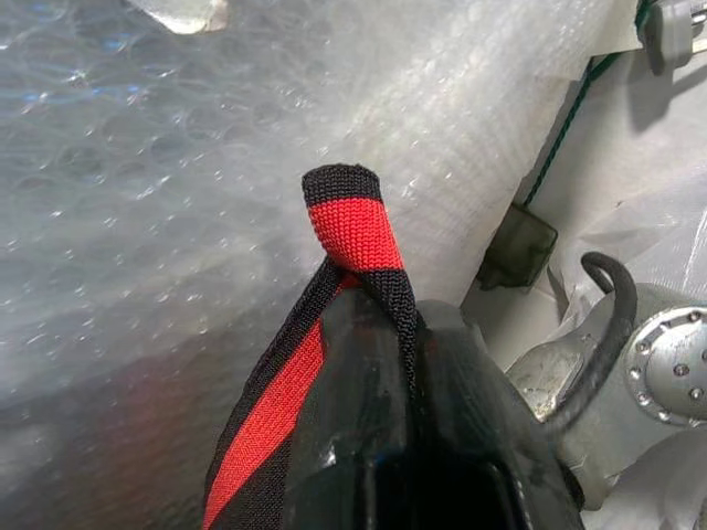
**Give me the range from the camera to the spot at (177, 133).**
Somewhere near 10.4 centimetres.

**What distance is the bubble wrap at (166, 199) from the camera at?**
That's 11.1 centimetres.

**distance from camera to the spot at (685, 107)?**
The camera is 47.2 centimetres from the spot at (685, 107).

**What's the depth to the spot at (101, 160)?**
It's 9.5 centimetres away.

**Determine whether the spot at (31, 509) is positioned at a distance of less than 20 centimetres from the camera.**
yes

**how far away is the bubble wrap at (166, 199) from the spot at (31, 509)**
The distance is about 10.6 centimetres.

